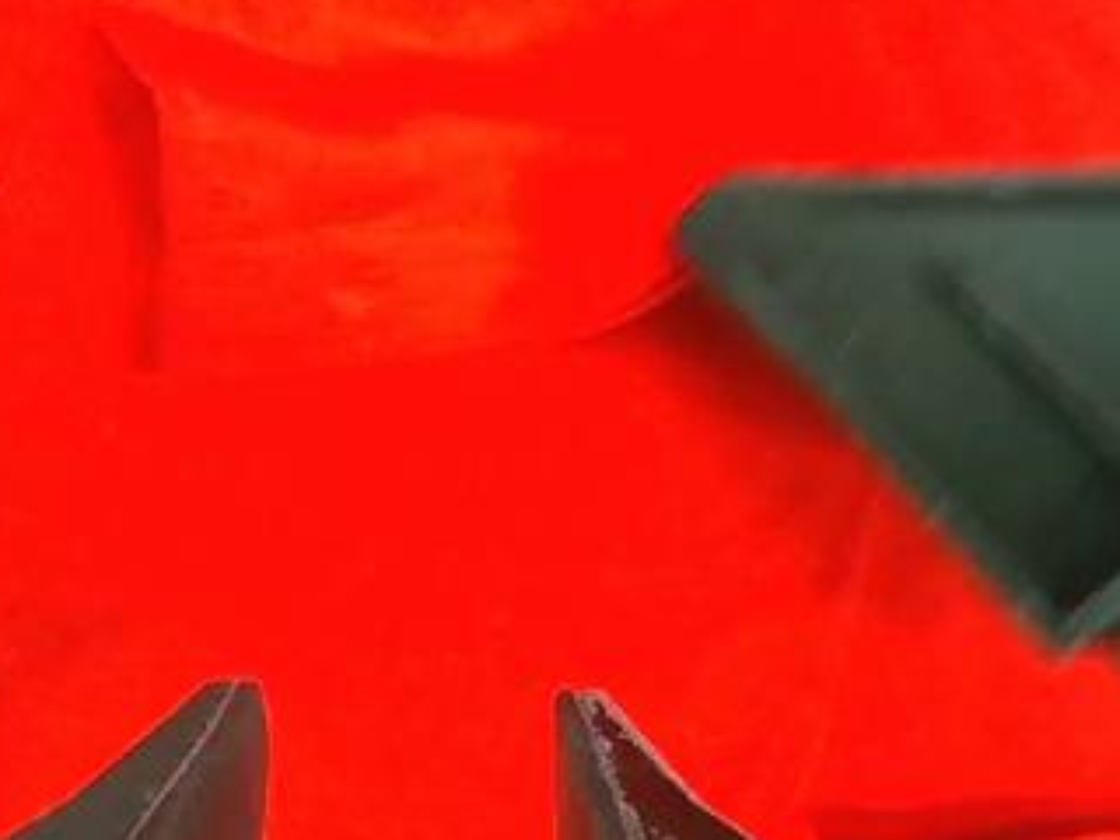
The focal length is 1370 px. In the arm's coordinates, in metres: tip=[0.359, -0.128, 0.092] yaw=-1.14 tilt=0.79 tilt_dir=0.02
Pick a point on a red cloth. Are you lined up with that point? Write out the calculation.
Red cloth: pixel (19, 183)
Spot straight below the gripper: (243, 584)
Gap right in the picture ≈ -0.032 m
Gap up in the picture ≈ 0.062 m
Picture right, in the arm's axes = (cos(yaw), sin(yaw)) = (cos(-1.14), sin(-1.14)) = (0.418, -0.909)
Picture up, in the arm's axes = (-sin(yaw), cos(yaw)) = (0.909, 0.418)
Move = gap right × picture right + gap up × picture up = -0.032 × (0.418, -0.909) + 0.062 × (0.909, 0.418) = (0.043, 0.055) m
Goal = tip + move = (0.359, -0.128) + (0.043, 0.055) = (0.402, -0.073) m
Distance to move = √(0.043² + 0.055²) = 0.070 m
Lined up (within 0.02 m)? 0.070 ≥ 0.02, so no
